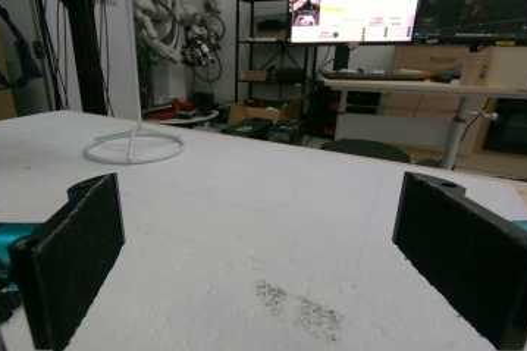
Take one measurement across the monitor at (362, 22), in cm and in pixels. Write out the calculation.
True size ~ 58.1 cm
Edge pixels: (289, 22), (413, 22)
Size in pixels = 413 - 289 = 124 px
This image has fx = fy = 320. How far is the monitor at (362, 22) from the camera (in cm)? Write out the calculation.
Depth = focal length * true size / size in pixels = 320 * 58.1 / 124 = 149.9 cm
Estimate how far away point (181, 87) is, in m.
3.353
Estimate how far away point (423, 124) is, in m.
1.705
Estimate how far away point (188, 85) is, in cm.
356.1
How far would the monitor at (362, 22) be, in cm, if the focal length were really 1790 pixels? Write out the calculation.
Depth = focal length * true size / size in pixels = 1790 * 58.1 / 124 = 838.7 cm
